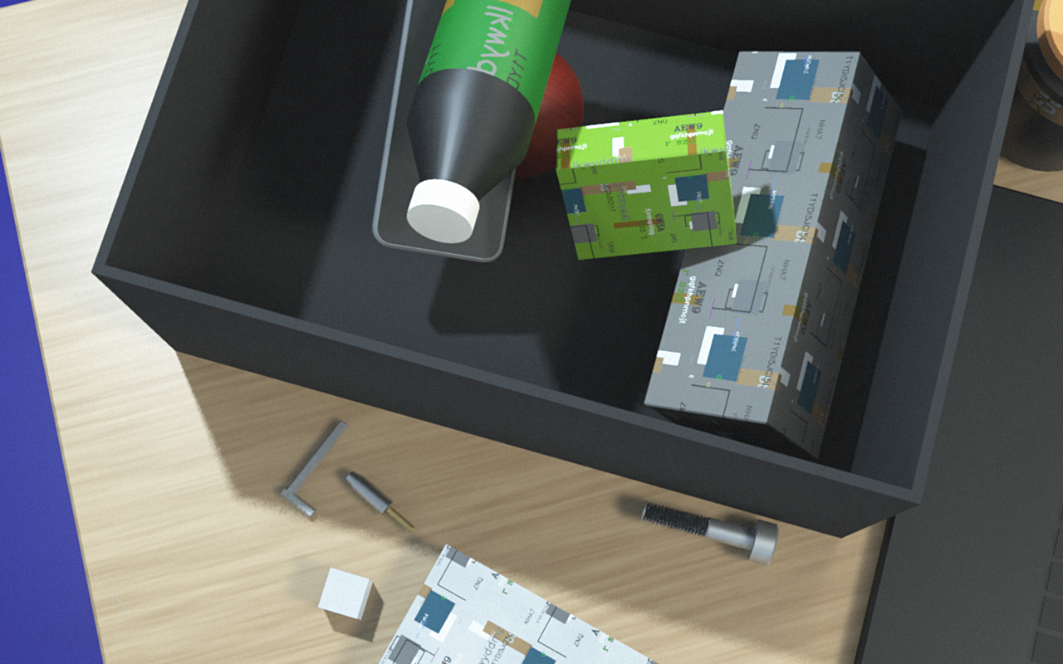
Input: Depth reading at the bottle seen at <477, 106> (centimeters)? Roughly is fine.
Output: The bottle seen at <477, 106> sits 68cm from the camera.
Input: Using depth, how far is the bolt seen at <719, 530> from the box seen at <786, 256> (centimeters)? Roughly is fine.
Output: Measured in 3D, the distance from the bolt seen at <719, 530> to the box seen at <786, 256> is 15cm.
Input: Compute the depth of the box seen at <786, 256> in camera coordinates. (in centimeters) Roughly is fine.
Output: The distance from the camera to the box seen at <786, 256> is 77cm.
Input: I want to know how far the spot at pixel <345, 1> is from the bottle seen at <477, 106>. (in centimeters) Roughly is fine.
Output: The distance separating the spot at pixel <345, 1> and the bottle seen at <477, 106> is roughly 25cm.
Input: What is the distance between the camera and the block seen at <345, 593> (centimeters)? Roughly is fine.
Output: The distance from the camera to the block seen at <345, 593> is 80cm.
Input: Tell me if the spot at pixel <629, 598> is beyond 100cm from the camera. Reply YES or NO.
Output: NO
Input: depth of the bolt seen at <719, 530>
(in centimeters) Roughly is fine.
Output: Along the camera's viewing axis, the bolt seen at <719, 530> is 82cm out.
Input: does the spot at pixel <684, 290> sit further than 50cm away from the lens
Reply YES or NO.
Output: YES
